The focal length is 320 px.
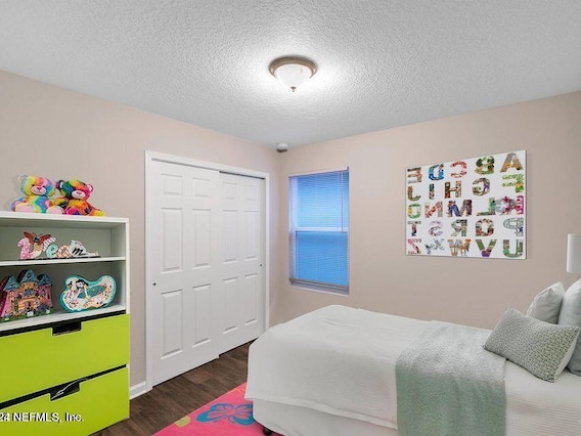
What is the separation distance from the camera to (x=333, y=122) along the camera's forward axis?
10.6 ft

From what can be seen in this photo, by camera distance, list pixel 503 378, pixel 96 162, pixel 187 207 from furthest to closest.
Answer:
1. pixel 187 207
2. pixel 96 162
3. pixel 503 378

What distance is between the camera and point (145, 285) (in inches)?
115

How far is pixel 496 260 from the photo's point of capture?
2806 mm

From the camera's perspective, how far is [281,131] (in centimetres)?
356

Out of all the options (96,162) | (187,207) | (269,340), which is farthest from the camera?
(187,207)

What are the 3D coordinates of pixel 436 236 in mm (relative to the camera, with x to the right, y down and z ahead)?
(1440, 187, 3125)

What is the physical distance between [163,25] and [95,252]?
69.6 inches

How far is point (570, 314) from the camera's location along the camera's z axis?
1541 millimetres

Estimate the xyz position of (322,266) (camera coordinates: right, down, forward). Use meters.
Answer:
(0.41, 0.61, 4.04)

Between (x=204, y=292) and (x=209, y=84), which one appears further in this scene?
(x=204, y=292)

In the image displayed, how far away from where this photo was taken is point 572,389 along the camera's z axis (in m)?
1.35

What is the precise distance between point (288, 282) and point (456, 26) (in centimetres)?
336

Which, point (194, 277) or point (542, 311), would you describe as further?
point (194, 277)

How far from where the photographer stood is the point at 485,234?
9.37 ft

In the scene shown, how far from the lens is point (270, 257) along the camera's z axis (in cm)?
426

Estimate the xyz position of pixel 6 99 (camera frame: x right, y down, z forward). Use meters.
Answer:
(-1.90, -0.79, 2.21)

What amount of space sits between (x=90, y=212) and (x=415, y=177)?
2882 millimetres

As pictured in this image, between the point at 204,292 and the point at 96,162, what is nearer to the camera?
the point at 96,162

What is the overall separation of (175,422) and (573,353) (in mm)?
2491

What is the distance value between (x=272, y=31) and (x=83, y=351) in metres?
2.34

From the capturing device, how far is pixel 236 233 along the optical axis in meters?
3.85

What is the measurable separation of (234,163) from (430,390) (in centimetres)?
297
